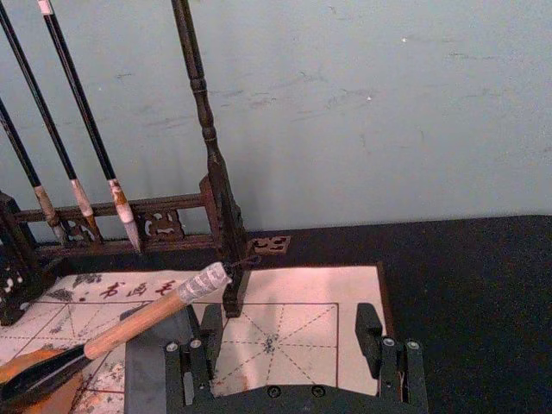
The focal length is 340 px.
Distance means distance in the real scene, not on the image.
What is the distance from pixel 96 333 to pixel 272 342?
0.179 metres

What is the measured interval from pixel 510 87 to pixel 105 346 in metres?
0.426

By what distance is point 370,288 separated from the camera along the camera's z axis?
322 millimetres

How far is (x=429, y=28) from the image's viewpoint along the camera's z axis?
0.327m

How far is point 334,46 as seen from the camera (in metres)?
0.347

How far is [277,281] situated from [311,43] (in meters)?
0.250

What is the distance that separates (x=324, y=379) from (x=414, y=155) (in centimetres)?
26.2

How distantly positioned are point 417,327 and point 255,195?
0.810 ft

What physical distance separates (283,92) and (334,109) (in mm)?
60

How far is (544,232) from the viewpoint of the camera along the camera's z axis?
0.349 m

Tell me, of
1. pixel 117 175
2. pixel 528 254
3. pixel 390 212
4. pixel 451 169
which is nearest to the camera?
pixel 528 254

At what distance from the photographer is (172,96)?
0.400 meters

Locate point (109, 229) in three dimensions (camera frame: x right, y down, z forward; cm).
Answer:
(-24.6, 3.4, 50.7)

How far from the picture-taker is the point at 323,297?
12.67 inches

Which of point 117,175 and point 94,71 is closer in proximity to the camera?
point 94,71

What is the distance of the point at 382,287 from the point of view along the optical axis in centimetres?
31.7

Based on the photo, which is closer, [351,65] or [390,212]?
[351,65]

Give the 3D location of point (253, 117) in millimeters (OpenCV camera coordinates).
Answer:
(-24, -105, 396)

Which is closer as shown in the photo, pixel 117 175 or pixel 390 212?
pixel 390 212

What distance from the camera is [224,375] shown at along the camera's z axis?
0.854 feet

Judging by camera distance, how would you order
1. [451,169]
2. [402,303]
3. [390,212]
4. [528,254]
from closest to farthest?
[402,303] < [528,254] < [451,169] < [390,212]

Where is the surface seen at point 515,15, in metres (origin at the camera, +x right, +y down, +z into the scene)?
(0.223, -0.177, 0.311)

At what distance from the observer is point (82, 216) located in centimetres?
34.4
